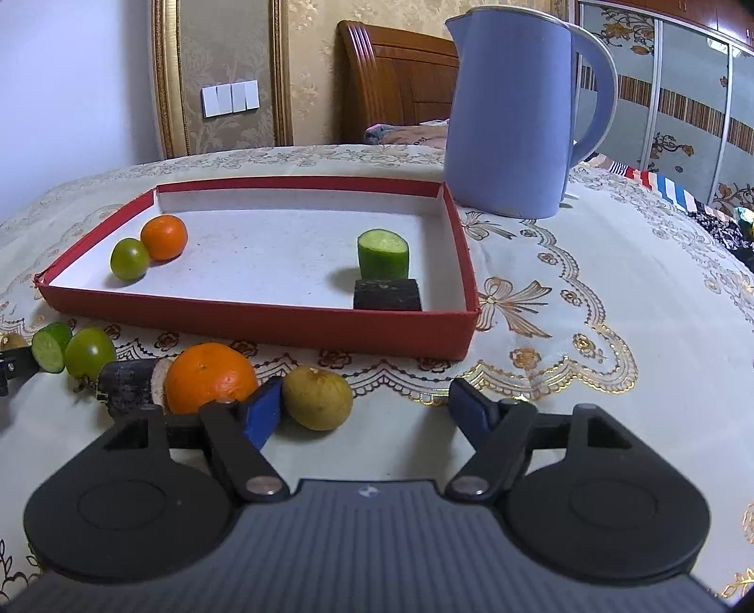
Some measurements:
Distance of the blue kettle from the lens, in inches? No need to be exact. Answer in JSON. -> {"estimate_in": 12}
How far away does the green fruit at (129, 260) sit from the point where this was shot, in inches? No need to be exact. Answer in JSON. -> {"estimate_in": 9}
